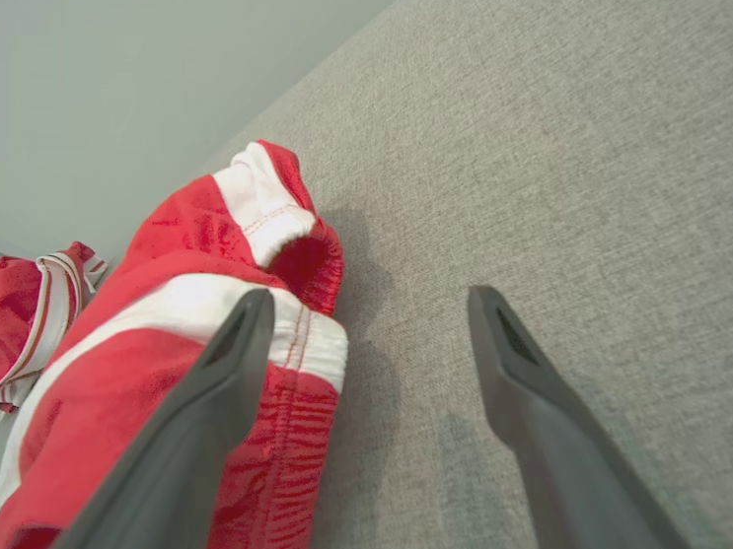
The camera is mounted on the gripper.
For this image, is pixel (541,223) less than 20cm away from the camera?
yes
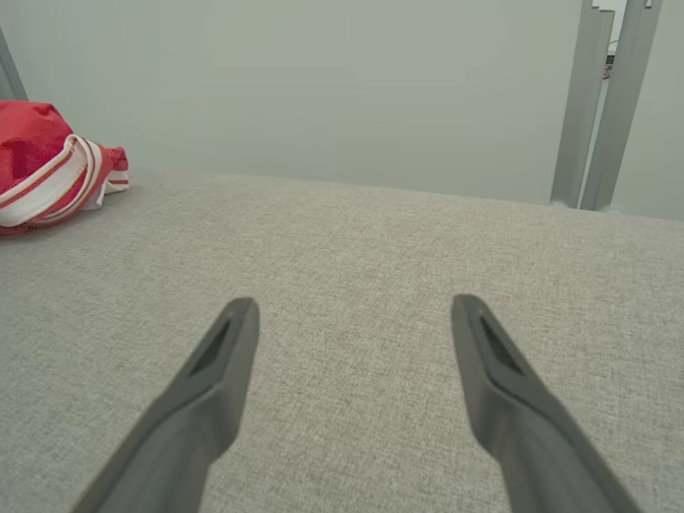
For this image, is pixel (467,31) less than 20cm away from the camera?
no
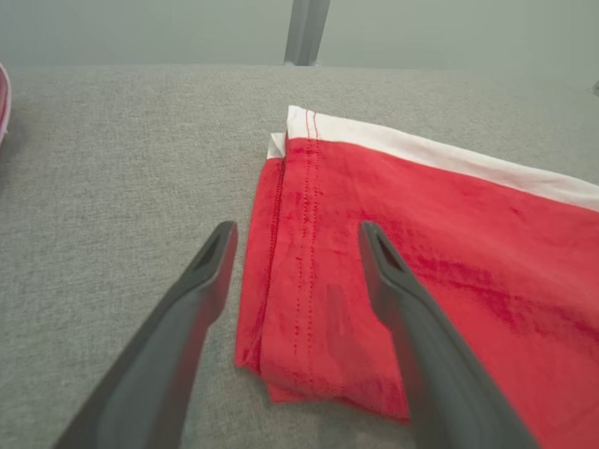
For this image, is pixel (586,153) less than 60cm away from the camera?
yes
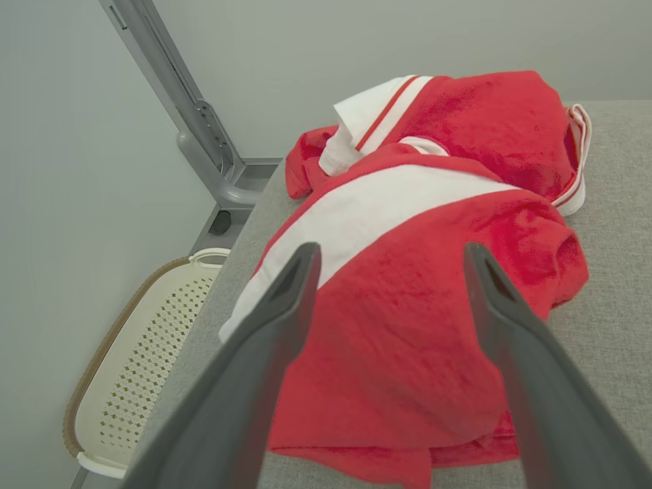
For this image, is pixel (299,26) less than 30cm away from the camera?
no
